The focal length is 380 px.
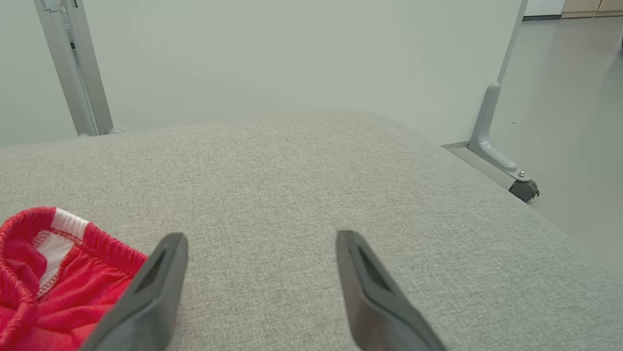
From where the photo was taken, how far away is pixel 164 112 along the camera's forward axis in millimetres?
735

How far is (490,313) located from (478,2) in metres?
0.876

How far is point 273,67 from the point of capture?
79.0 cm

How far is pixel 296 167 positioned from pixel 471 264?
0.556 ft

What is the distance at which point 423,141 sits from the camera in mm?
447

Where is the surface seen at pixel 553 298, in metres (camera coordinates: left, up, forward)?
(-0.152, -0.078, 0.254)

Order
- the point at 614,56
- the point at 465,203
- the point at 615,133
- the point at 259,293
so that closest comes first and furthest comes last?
the point at 259,293 < the point at 465,203 < the point at 615,133 < the point at 614,56

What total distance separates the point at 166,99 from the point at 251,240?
555 mm

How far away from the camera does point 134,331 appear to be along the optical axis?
69 mm

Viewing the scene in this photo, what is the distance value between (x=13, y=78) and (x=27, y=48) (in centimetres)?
6.0

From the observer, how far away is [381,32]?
2.829ft

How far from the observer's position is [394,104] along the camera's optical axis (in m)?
0.981

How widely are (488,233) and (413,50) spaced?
701mm

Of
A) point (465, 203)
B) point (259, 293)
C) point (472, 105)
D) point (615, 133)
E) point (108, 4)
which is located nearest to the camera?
point (259, 293)

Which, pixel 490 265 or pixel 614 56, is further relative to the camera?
pixel 614 56

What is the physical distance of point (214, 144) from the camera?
0.397m

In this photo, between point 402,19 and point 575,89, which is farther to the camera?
point 575,89

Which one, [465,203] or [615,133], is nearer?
[465,203]

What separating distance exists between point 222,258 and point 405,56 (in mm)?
793

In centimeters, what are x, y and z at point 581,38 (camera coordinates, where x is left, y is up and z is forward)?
(-201.0, 101.9, 322.2)

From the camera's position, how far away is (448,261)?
0.273 meters

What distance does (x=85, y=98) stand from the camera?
659 millimetres

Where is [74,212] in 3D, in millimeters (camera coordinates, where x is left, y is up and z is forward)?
(187, -28, 270)
